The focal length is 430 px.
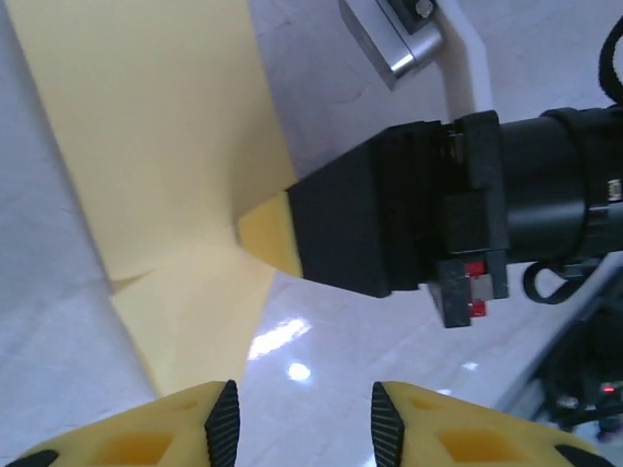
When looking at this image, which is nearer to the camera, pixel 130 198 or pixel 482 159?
pixel 482 159

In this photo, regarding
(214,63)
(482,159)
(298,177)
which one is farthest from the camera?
(298,177)

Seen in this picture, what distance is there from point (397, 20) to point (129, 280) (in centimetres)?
14.0

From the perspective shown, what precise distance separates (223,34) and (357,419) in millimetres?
208

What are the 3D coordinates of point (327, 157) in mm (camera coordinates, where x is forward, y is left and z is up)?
(228, -9, 40)

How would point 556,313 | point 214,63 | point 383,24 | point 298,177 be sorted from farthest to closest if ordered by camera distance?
point 556,313 → point 298,177 → point 214,63 → point 383,24

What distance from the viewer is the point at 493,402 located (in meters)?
0.313

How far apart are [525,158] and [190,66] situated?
13.9 centimetres

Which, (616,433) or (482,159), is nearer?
(482,159)

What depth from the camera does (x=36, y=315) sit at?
0.148 meters

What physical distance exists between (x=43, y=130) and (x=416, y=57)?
0.136 meters

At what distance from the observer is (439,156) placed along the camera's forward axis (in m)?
0.154

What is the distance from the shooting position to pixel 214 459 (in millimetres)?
74

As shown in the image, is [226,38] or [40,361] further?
[226,38]

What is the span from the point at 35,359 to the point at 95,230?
50 millimetres

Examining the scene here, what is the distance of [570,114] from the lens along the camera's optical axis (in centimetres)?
15.8

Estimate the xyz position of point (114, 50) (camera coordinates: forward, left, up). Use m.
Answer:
(0.166, 0.078, 0.072)

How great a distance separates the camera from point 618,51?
468 millimetres

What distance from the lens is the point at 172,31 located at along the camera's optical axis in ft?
0.591

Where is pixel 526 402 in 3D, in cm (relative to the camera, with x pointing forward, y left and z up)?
(34.0, -17.1, -13.4)

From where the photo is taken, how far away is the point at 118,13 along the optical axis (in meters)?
0.167

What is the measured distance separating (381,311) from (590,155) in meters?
0.135

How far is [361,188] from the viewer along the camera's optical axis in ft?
0.517
